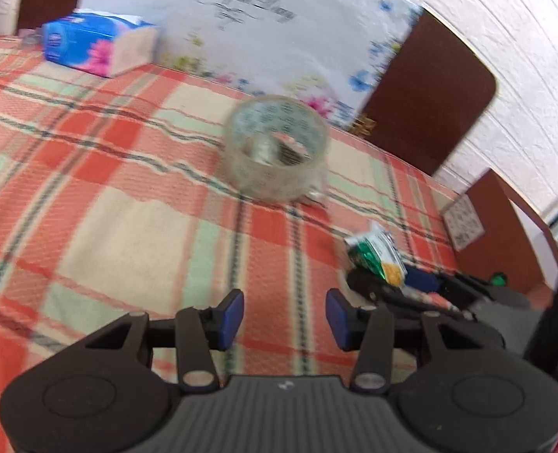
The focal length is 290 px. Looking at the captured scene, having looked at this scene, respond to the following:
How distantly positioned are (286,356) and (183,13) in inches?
16.48

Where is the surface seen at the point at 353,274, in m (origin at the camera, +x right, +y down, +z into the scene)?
(0.059, 0.038, 0.223)

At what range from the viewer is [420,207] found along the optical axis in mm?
377

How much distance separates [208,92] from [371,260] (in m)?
0.278

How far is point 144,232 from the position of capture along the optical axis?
179mm

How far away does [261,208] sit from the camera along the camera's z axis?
0.796 feet

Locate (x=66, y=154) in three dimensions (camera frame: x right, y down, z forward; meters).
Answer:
(-0.173, -0.059, 0.184)

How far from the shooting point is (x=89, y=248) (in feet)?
0.502

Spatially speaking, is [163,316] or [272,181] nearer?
[163,316]

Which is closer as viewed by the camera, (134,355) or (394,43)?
(134,355)

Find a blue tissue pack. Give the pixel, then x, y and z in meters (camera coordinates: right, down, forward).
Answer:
(97, 44), at (-0.209, -0.209, 0.235)

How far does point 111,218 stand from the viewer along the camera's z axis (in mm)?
173

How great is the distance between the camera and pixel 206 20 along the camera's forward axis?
31.3 centimetres

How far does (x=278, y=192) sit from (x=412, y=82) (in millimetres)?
318

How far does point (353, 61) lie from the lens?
1.182 feet

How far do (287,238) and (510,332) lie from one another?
181mm

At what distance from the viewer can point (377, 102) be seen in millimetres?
406

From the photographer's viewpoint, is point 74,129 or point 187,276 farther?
point 74,129
